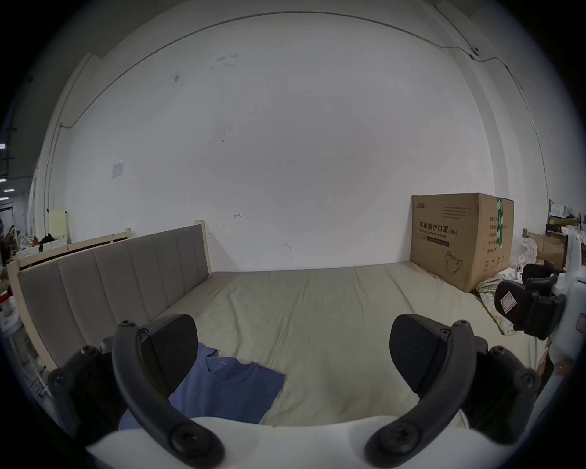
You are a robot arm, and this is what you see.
estimated 3D distance, the point at (376, 114) to the point at (222, 352):
159.1 cm
the point at (323, 258) range from camera:
115.4 cm
the point at (396, 261) range from camera:
115.3 cm
distance from the point at (413, 200) to the point at (396, 261):
48.0 cm
estimated 3D distance, the point at (347, 191) to the point at (323, 258):
47.8 cm
sensor-to-point at (347, 191) distance:
108.2 cm
the point at (222, 352) depth (from camera):
42.1 cm
